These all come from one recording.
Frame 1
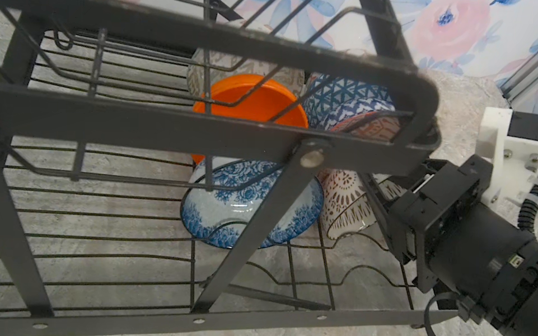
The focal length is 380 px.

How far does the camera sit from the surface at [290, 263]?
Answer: About 369 millimeters.
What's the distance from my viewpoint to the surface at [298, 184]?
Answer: About 138 millimeters.
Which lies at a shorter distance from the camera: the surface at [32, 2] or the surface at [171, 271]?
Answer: The surface at [32, 2].
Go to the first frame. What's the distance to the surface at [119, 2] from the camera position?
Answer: About 85 millimeters.
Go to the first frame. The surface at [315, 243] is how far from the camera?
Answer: About 390 millimeters.
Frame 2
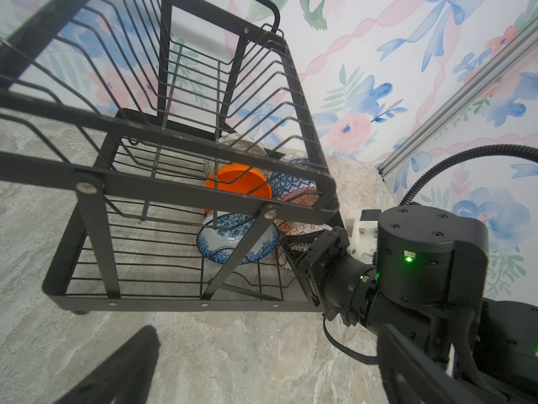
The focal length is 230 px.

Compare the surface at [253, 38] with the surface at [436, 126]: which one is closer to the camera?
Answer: The surface at [253, 38].
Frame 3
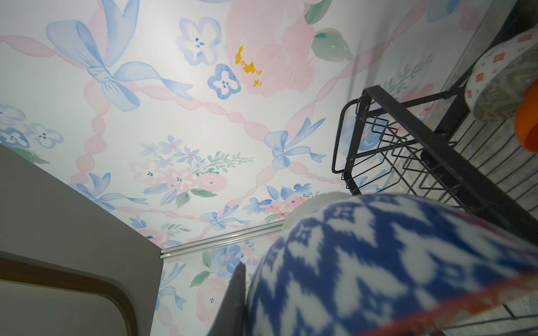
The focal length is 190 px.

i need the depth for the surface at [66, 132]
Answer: About 391 millimeters.
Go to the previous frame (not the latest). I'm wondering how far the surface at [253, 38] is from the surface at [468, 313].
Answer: About 354 millimeters.
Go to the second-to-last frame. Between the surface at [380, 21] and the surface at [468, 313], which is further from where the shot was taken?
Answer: The surface at [380, 21].
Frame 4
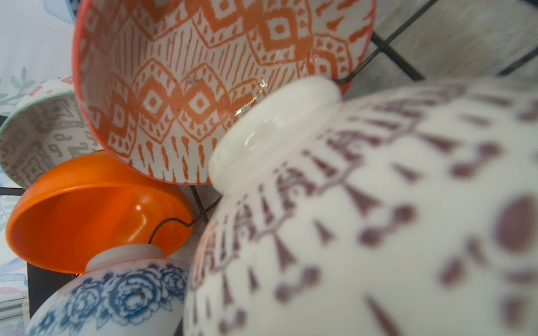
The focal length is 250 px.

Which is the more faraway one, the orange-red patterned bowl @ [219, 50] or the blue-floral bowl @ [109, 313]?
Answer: The orange-red patterned bowl.
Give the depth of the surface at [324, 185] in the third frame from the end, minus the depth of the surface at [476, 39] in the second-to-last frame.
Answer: -172 millimeters.
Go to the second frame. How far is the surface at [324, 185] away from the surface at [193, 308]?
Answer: About 228 millimeters.
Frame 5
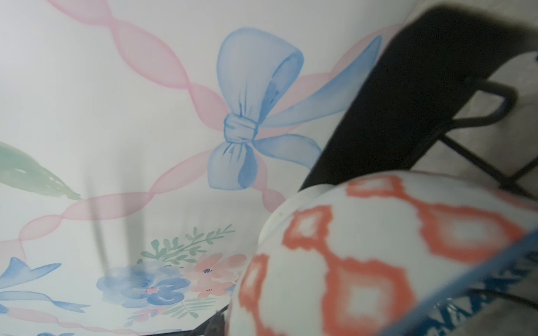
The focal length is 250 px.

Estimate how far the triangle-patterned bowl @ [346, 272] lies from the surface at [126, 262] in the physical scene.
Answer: About 338 millimeters.
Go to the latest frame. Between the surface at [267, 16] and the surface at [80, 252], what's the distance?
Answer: About 308 millimeters.
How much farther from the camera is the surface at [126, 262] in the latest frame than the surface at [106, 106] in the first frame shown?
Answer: 201 millimeters.
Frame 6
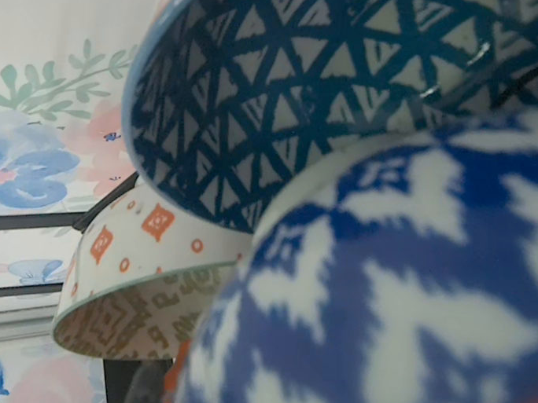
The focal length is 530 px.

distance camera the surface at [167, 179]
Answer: About 126 millimeters.
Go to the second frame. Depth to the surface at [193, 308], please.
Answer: About 285 millimeters.
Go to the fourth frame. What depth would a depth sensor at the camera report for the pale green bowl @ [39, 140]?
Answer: About 157 millimeters.
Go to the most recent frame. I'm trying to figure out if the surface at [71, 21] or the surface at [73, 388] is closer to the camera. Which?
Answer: The surface at [71, 21].
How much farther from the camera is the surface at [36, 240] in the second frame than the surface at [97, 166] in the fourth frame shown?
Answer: 156 millimeters.
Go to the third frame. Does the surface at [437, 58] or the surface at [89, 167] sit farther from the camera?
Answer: The surface at [89, 167].
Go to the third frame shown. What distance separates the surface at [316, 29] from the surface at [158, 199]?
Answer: About 579 millimeters.
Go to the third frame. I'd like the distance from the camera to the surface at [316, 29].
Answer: About 313 millimeters.
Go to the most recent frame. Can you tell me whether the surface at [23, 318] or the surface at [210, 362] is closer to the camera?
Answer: The surface at [210, 362].
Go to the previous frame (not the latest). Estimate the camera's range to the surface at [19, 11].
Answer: About 128 millimeters.
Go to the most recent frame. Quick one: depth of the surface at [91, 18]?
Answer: About 280 millimeters.
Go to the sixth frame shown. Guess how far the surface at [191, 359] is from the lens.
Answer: About 81 millimeters.
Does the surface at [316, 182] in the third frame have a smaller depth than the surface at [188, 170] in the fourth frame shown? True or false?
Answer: False.
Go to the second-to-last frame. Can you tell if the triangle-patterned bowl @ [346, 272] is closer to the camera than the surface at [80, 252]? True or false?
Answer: True.
